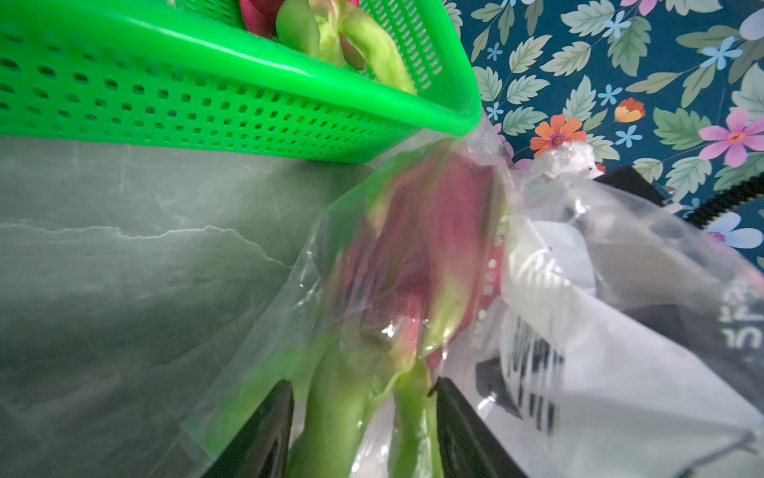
Since the basket at column 247, row 62 won't move, the bagged dragon fruit at column 417, row 249 must go to the left in the image to meet it.
The answer for where the bagged dragon fruit at column 417, row 249 is vertically in the image relative to the basket at column 247, row 62 is down.
